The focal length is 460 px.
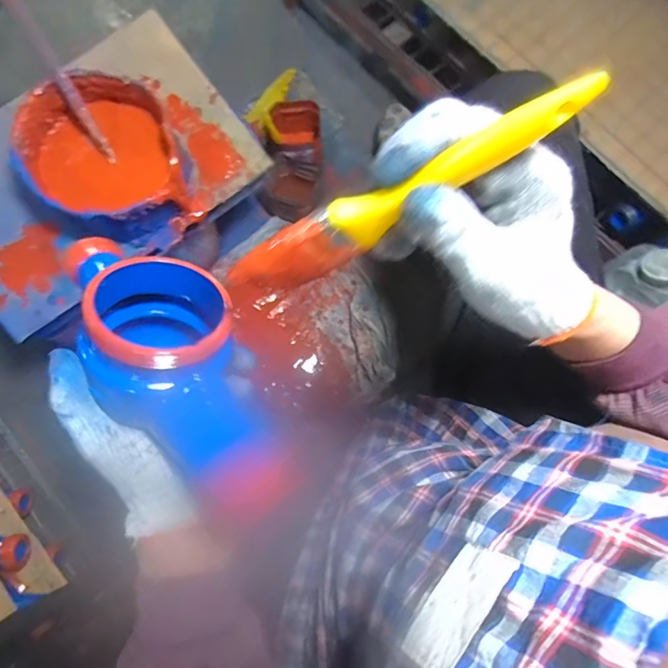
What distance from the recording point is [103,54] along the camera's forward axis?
23.73 inches

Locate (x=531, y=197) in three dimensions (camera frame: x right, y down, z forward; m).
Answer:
(0.088, -0.061, 0.207)

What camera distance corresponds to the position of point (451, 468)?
0.379 meters

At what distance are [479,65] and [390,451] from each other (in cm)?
62.6

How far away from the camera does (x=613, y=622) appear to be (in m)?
0.159

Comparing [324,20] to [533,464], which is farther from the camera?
[324,20]

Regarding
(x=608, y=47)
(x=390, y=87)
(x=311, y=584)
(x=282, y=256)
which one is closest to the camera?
(x=282, y=256)

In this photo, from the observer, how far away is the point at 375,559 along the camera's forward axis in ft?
1.172

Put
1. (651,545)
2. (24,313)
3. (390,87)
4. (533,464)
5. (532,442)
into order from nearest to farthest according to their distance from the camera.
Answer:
(651,545), (533,464), (532,442), (24,313), (390,87)

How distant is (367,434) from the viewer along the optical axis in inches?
20.06

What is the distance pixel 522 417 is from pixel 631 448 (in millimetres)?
510

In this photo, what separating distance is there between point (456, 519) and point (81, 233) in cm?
53.6

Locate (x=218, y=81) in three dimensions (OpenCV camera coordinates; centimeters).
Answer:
(-23.0, -50.1, 92.0)

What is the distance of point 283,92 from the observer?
82.9cm

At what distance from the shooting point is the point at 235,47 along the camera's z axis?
0.908 m

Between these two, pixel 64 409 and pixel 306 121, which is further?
pixel 306 121

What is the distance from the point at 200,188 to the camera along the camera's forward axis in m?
0.579

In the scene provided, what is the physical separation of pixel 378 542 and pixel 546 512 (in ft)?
0.533

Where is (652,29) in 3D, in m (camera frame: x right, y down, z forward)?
(0.454, -0.434, 0.662)

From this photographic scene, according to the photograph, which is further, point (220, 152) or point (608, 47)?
point (608, 47)

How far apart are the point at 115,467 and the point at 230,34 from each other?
912 mm

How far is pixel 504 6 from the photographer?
0.669m

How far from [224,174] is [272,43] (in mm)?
501
